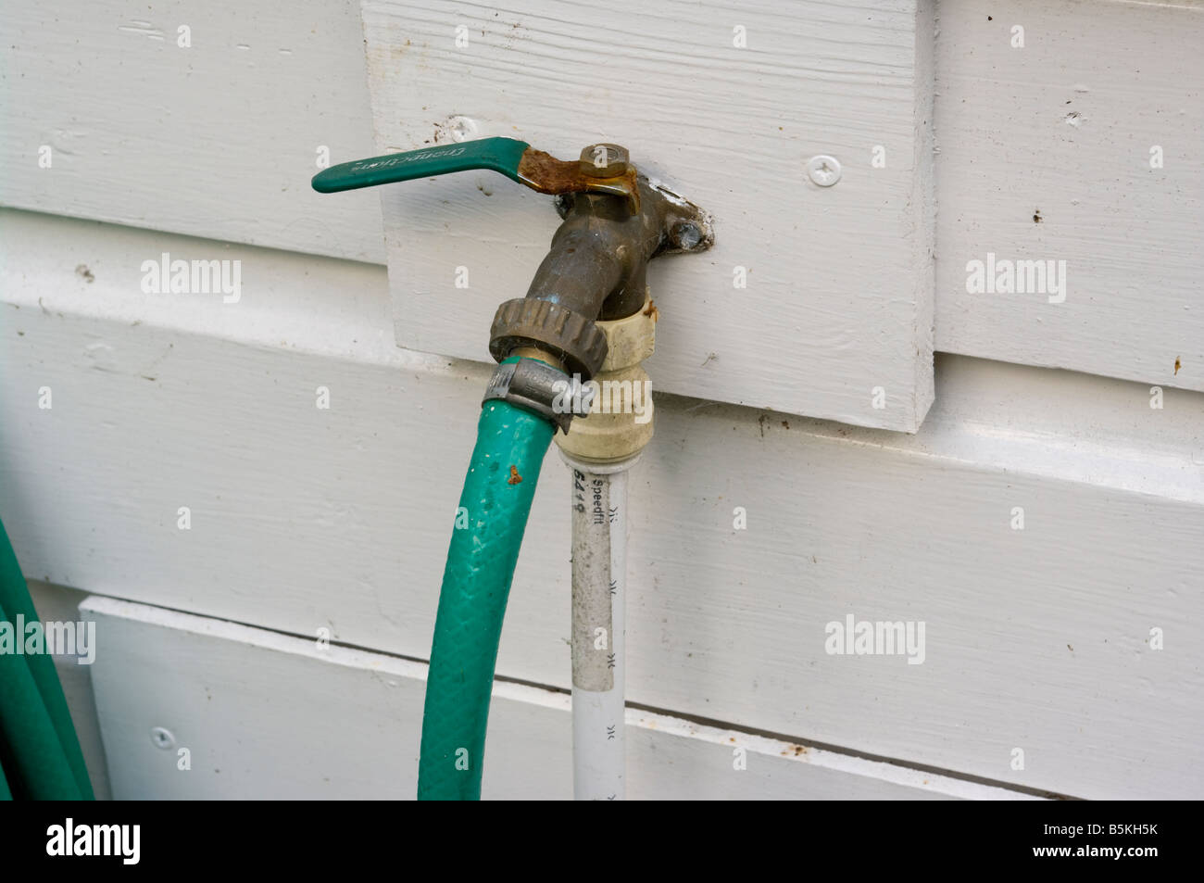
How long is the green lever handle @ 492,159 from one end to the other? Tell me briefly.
90 millimeters.
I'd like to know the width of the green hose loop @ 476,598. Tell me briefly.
The green hose loop @ 476,598: about 17 millimeters.
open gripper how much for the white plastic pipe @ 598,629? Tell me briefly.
Roughly 15 millimeters.
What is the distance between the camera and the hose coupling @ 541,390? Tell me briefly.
The camera is 488 millimeters from the hose coupling @ 541,390.
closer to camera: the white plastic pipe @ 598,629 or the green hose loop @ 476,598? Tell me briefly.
The green hose loop, by the look of it.
